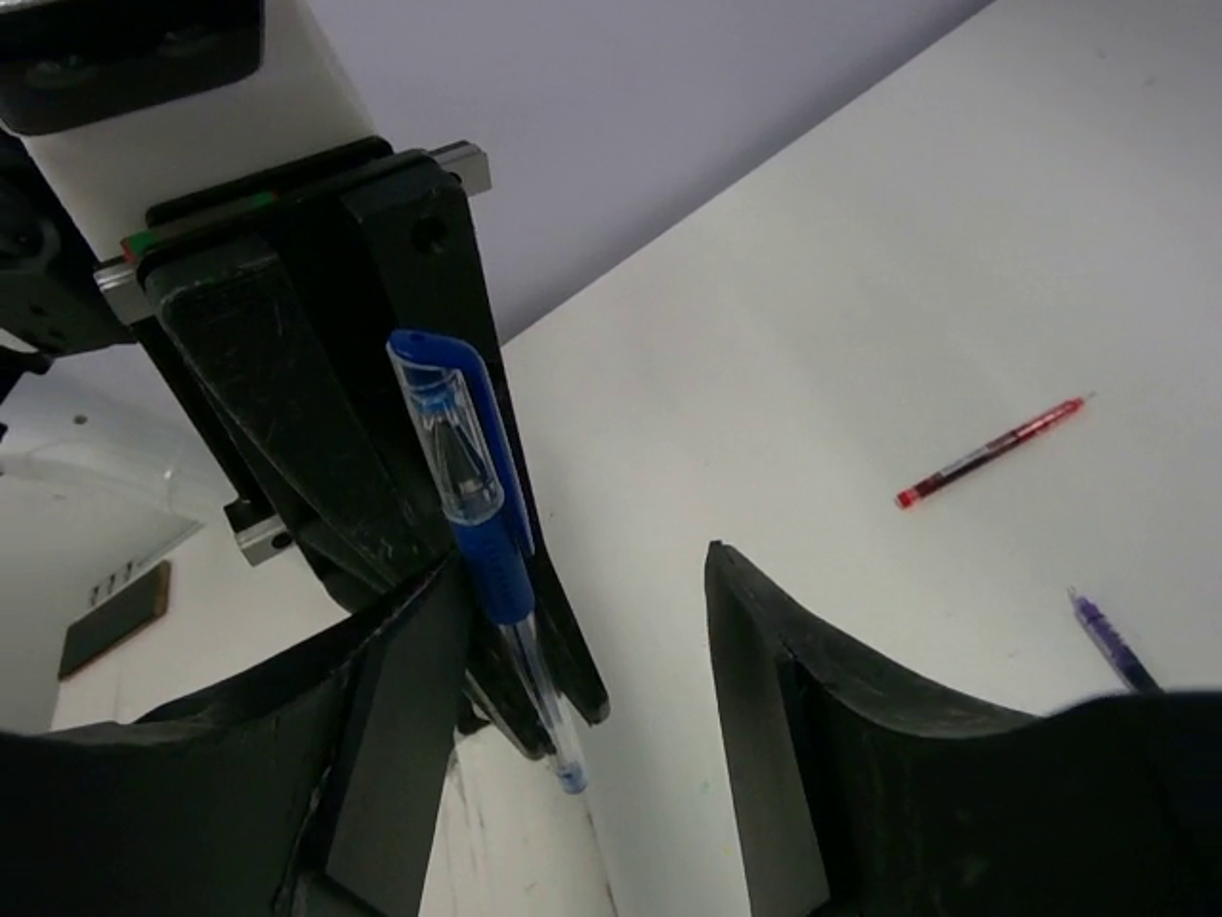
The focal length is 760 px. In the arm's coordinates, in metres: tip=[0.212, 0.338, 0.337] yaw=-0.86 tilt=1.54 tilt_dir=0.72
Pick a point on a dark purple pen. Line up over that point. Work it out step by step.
Dark purple pen: at (1121, 660)
Where the gripper would land: (588, 561)
Error right in the picture ≈ 0.121 m
Error up in the picture ≈ 0.067 m (measured parallel to the ground, though from here the point appears below the landing spot)
Picture right, in the arm's axes = (cos(yaw), sin(yaw)) = (cos(-0.86), sin(-0.86)) = (0.652, -0.758)
Picture up, in the arm's axes = (-sin(yaw), cos(yaw)) = (0.758, 0.652)
Move = error right * picture right + error up * picture up = 0.121 * (0.652, -0.758) + 0.067 * (0.758, 0.652) = (0.130, -0.048) m
Target = tip + move = (0.212, 0.338) + (0.130, -0.048) = (0.342, 0.290) m
Distance to move = sqrt(0.130^2 + (-0.048)^2) = 0.139 m
Lined up already (within 0.02 m)? 0.139 >= 0.02, so no
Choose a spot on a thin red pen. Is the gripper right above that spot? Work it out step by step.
Thin red pen: at (1066, 409)
Where the gripper would land: (588, 561)
Error right in the picture ≈ 0.147 m
Error up in the picture ≈ 0.212 m
Picture right, in the arm's axes = (cos(yaw), sin(yaw)) = (cos(-0.86), sin(-0.86)) = (0.652, -0.758)
Picture up, in the arm's axes = (-sin(yaw), cos(yaw)) = (0.758, 0.652)
Move = error right * picture right + error up * picture up = 0.147 * (0.652, -0.758) + 0.212 * (0.758, 0.652) = (0.257, 0.027) m
Target = tip + move = (0.212, 0.338) + (0.257, 0.027) = (0.469, 0.365) m
Distance to move = sqrt(0.257^2 + 0.027^2) = 0.258 m
Lined up (within 0.02 m)? 0.258 >= 0.02, so no
